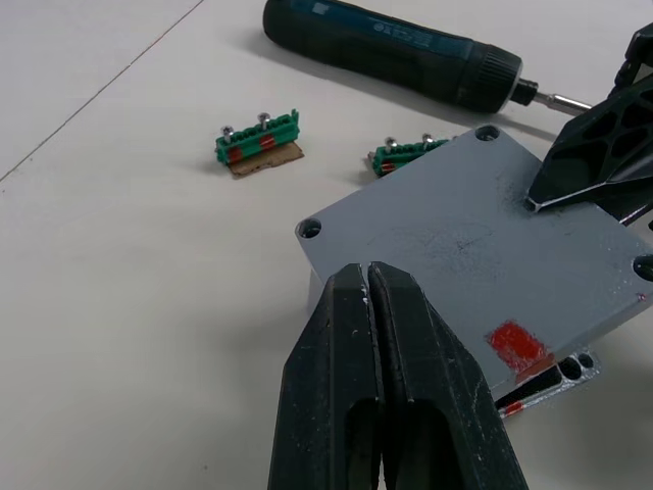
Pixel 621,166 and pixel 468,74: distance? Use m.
0.142 metres
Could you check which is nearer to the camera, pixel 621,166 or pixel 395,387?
Pixel 395,387
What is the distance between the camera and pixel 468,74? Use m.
0.237 metres
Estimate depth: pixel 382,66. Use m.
0.254 metres
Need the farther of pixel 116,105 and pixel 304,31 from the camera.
Pixel 304,31
